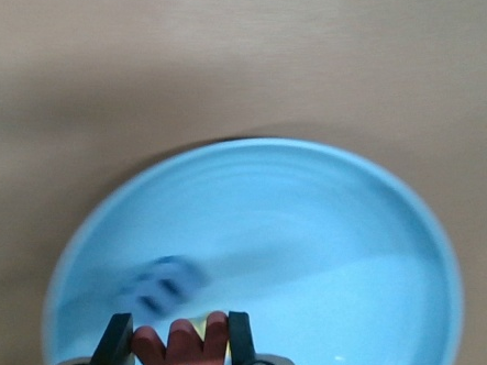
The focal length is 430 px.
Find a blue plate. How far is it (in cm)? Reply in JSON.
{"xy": [301, 236], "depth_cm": 21.1}
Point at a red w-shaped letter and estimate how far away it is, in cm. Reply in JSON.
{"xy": [203, 355], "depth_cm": 14.6}
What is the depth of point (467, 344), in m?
0.241
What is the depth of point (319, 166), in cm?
19.3
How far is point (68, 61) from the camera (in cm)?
19.0
